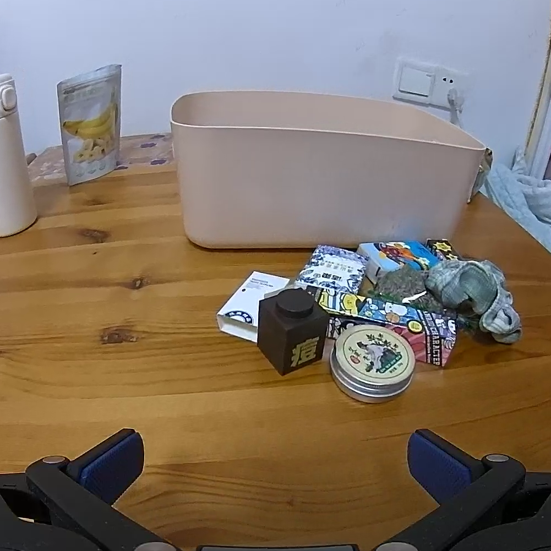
the round tin seen at column 370, row 360 depth from viewpoint - 0.248 m
the dark brown cube box seen at column 291, row 336 real width - 0.051 m
width (the round tin seen at column 370, row 360) - 0.052 m
the banana snack pouch seen at column 89, row 99 z distance from camera - 0.435 m
Euclidean distance the dark brown cube box seen at column 291, row 336 to the banana snack pouch seen at column 89, row 99 - 0.446 m
